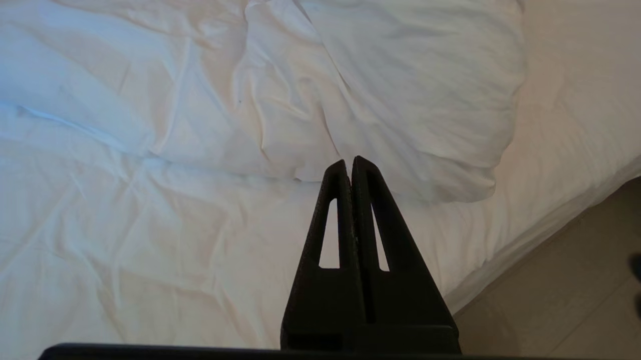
Operator: Does the duvet at pixel (x=380, y=90) lie farther from the camera than the spot at (x=233, y=153)?
Robot: no
Operator: Please determine whether the spot at (x=30, y=16) is closer to the camera than the spot at (x=243, y=113).
Robot: no
Operator: i need the depth for the spot at (x=594, y=70)
In centimetres, please. Reply in plain English.
Robot: The spot at (x=594, y=70) sits about 61.3 centimeters away.
Operator: What is the depth value of the spot at (x=150, y=103)? In centimetres, please. Reply in plain English.
Robot: 40.7 centimeters, roughly.
Operator: How far off is the spot at (x=85, y=330) from whoever took this picture? In centimetres, please. Reply in plain English.
Robot: The camera is 32.3 centimeters from the spot at (x=85, y=330).
